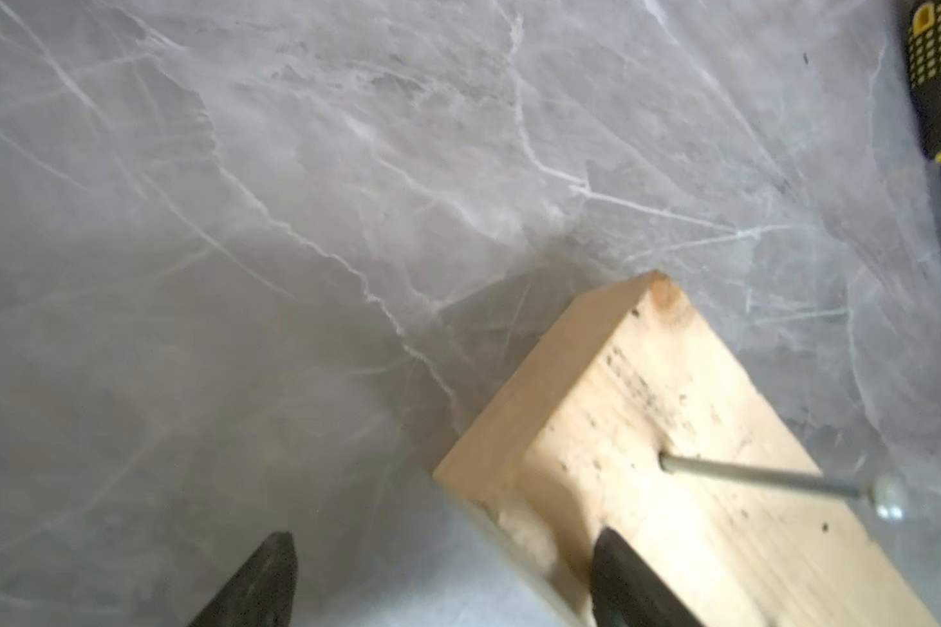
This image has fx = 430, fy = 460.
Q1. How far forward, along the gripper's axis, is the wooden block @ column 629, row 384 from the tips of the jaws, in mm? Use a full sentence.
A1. Ignoring sideways offset, the wooden block @ column 629, row 384 is ahead of the fingertips along the gripper's axis by 28mm.

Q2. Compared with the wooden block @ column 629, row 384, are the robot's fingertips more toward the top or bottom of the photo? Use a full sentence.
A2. The robot's fingertips are closer to the bottom edge than the wooden block @ column 629, row 384.

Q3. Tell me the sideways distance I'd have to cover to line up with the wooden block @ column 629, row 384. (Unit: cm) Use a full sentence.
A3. I need to move sideways to line up with the wooden block @ column 629, row 384, and the move is 5cm to the right.

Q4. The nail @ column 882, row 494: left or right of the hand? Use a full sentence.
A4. To reach the nail @ column 882, row 494, the hand has to go right.

